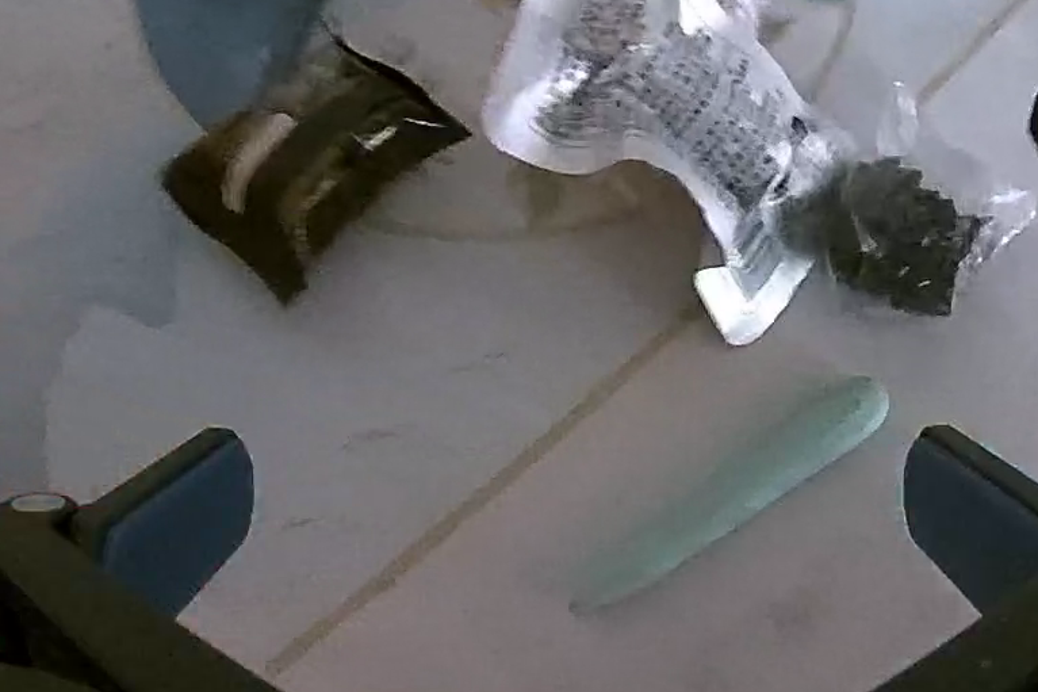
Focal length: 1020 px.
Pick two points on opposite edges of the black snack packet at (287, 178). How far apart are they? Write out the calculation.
Physical span ≈ 6.5 cm
Edge pixels: (221, 241), (401, 73)
Apparent span = sqrt((401 - 221)^2 + (241 - 73)^2) = 246 px
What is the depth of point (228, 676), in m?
0.066
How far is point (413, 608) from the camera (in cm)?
22.1
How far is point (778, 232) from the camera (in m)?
0.257
